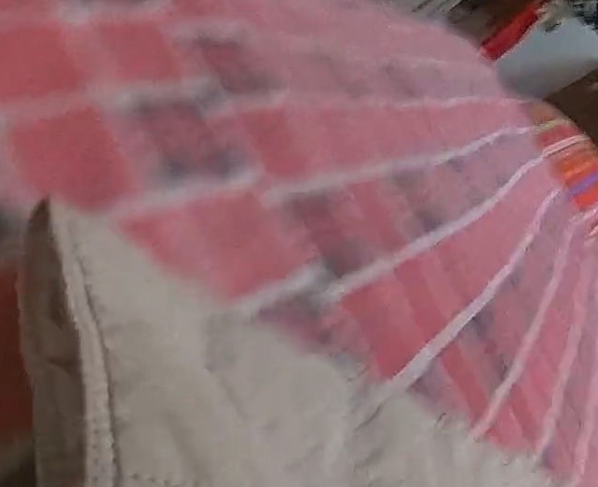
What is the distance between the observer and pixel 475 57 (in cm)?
76.8

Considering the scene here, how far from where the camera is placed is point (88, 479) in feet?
0.26

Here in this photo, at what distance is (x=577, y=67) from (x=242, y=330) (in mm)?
3165

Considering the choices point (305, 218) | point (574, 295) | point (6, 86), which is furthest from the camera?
point (574, 295)

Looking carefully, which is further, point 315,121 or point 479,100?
point 479,100

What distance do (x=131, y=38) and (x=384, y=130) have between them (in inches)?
6.83

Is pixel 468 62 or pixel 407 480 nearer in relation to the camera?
pixel 407 480

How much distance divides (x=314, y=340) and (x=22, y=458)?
0.11 m

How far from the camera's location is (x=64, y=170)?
0.17 meters

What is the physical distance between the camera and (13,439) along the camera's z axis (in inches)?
4.49

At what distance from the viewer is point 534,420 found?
0.31 meters

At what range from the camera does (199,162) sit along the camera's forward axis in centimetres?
21.1

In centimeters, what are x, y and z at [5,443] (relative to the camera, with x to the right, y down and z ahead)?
(-6.8, 4.2, 11.2)

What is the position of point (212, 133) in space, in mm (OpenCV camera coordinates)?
(-34, -45, 227)

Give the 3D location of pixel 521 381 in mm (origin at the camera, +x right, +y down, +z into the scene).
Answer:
(134, 78, 320)

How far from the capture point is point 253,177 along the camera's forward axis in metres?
0.23

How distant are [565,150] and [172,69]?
1.50 metres

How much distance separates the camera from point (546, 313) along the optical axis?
0.42 m

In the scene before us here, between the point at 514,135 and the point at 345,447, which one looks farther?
the point at 514,135

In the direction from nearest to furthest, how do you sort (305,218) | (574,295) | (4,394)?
(4,394) < (305,218) < (574,295)

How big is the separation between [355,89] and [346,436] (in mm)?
234

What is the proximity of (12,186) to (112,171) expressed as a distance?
0.04 meters

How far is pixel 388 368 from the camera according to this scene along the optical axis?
0.23 m
